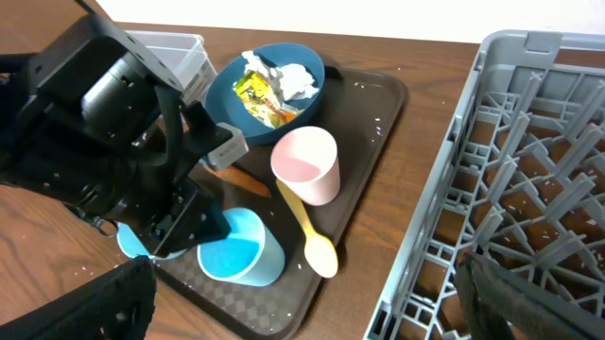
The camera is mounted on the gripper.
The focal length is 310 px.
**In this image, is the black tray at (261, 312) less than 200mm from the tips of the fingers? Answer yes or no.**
No.

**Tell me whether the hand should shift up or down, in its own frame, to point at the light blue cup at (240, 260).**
Down.

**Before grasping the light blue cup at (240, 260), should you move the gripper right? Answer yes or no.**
No.

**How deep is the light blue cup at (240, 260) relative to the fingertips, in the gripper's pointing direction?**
Approximately 19.4cm.

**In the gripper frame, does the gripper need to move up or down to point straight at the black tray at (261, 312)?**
Down.

